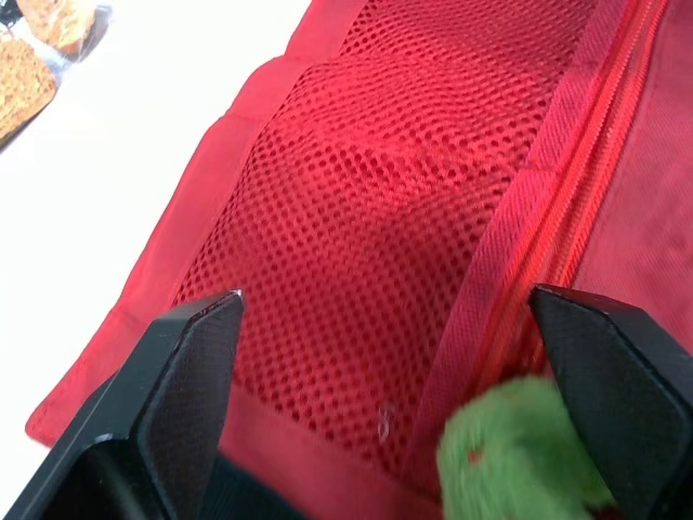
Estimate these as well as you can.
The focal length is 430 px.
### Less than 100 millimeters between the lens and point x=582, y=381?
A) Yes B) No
A) Yes

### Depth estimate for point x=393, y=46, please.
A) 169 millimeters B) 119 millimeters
A) 169 millimeters

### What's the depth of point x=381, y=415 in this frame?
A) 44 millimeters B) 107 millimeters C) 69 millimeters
B) 107 millimeters

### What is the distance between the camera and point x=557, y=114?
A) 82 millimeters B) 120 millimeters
B) 120 millimeters

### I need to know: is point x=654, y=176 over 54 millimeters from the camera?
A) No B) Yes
B) Yes

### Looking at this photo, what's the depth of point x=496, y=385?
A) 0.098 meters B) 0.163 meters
A) 0.098 meters

